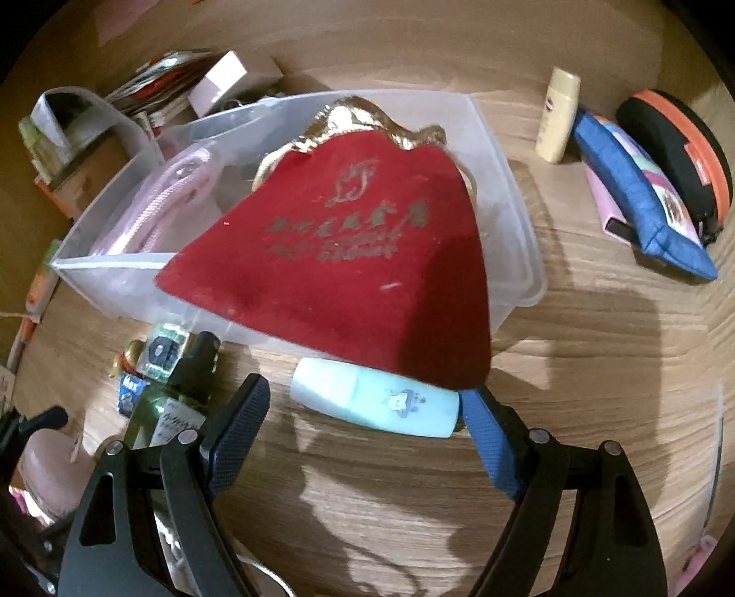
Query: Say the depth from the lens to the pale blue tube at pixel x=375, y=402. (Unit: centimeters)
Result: 10.8 cm from the camera.
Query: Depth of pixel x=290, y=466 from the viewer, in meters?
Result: Maybe 0.108 m.
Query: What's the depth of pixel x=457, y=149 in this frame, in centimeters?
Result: 16.7 cm from the camera.
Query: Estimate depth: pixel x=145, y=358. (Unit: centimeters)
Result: Looks like 12.9 cm.
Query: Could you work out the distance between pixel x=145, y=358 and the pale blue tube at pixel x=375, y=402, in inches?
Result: ~5.3 in
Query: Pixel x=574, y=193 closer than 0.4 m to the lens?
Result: yes
